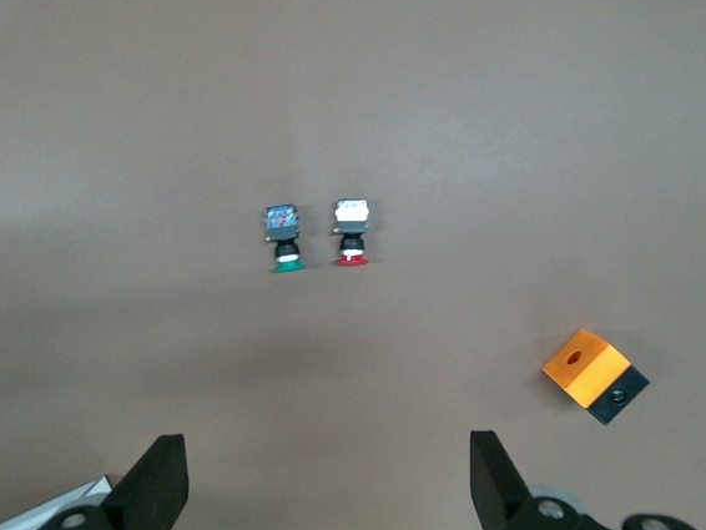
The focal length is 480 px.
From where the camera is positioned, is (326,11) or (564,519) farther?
(326,11)

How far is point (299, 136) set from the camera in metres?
0.582

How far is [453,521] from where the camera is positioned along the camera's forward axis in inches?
25.08

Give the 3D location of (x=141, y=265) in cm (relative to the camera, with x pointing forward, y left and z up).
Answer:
(60.6, 26.4, 0.0)

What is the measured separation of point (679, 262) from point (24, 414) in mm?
860

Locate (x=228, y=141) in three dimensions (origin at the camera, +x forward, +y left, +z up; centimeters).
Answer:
(58.5, 15.0, 14.9)

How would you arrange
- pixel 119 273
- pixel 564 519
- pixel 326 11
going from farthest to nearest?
1. pixel 119 273
2. pixel 326 11
3. pixel 564 519

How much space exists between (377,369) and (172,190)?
33.8 cm

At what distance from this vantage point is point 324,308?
23.87 inches

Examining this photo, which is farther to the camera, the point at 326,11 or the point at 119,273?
the point at 119,273

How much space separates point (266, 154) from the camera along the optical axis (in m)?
0.586

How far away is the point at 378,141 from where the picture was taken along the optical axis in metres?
0.580

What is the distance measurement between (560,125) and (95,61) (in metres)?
0.562

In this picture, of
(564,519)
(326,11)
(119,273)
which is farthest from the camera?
(119,273)

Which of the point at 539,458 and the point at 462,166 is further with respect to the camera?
the point at 539,458

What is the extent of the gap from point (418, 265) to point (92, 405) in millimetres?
460

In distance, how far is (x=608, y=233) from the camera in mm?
584

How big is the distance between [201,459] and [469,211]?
47.1 cm

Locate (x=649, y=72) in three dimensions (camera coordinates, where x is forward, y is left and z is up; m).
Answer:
(0.559, -0.350, 0.227)

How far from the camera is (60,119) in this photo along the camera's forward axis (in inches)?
23.12

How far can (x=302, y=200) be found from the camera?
1.940 ft

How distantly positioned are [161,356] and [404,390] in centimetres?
31.4

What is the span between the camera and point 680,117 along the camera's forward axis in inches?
22.22
